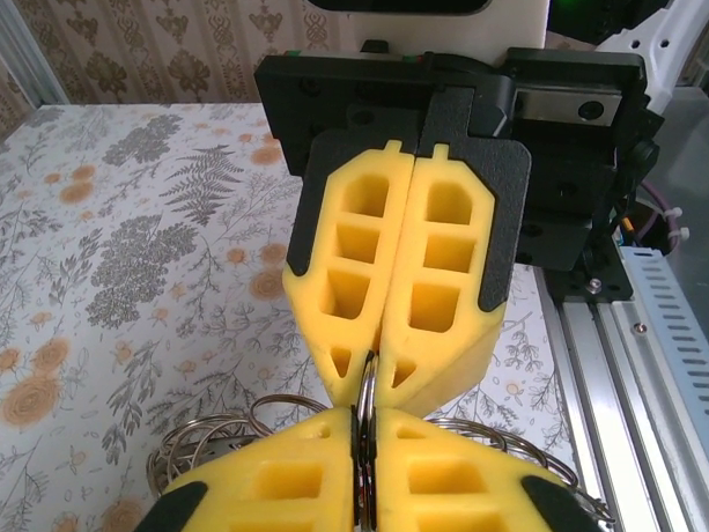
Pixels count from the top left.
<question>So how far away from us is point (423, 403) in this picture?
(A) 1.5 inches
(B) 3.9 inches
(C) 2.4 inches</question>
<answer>B</answer>
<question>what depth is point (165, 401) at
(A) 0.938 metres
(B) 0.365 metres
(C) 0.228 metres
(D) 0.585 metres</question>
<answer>B</answer>
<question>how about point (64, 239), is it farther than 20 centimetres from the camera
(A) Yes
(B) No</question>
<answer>A</answer>
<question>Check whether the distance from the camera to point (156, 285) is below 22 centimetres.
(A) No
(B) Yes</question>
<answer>A</answer>
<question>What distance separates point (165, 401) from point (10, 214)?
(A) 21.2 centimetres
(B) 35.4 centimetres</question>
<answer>B</answer>
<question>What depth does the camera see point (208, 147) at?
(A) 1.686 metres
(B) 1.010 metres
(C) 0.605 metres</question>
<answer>C</answer>
